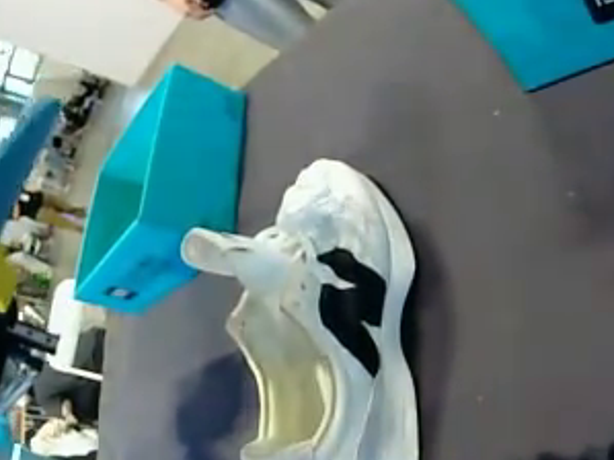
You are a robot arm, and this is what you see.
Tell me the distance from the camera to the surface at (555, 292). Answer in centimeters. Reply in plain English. About 24.9 centimeters from the camera.
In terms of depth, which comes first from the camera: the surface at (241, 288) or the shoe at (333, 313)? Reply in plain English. The shoe at (333, 313), I think.
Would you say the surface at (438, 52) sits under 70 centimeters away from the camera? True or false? True.
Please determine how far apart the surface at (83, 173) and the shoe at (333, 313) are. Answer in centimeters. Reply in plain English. It's about 657.2 centimeters.
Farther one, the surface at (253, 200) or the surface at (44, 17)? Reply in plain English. The surface at (44, 17) is the more distant one.
